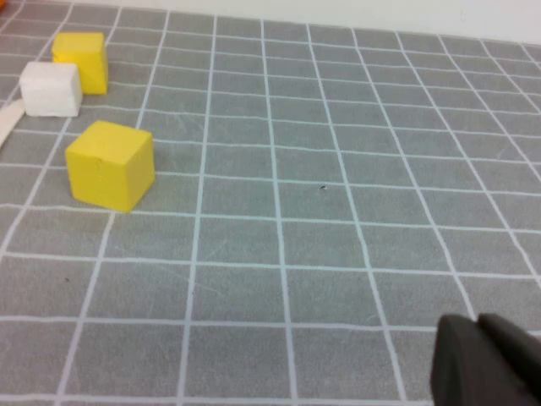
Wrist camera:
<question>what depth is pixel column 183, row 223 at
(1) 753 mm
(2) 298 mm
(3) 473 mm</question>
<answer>(2)</answer>
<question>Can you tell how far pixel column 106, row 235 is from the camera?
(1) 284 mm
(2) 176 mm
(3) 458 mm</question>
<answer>(1)</answer>
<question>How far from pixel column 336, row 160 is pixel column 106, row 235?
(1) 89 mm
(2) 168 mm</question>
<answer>(2)</answer>
